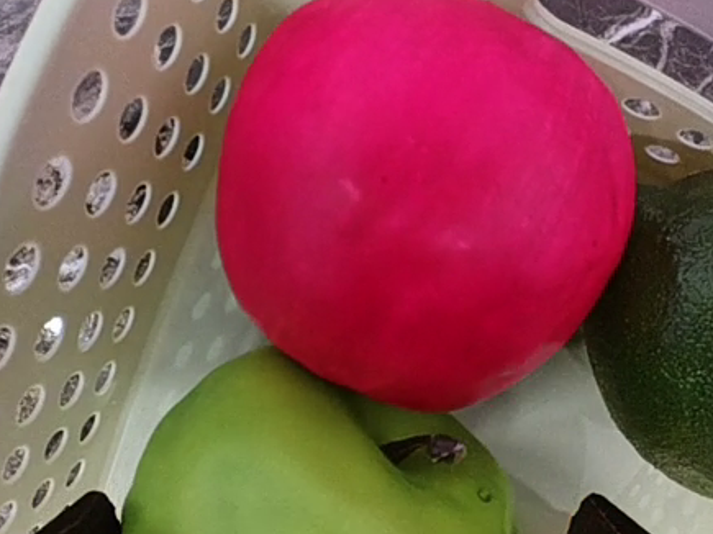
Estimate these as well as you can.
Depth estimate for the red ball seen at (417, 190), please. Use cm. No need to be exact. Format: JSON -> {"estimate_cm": 7}
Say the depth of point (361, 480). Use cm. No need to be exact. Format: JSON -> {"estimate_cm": 8}
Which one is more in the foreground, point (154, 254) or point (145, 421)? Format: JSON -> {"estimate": "point (154, 254)"}
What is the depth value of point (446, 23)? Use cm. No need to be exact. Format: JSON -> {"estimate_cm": 7}
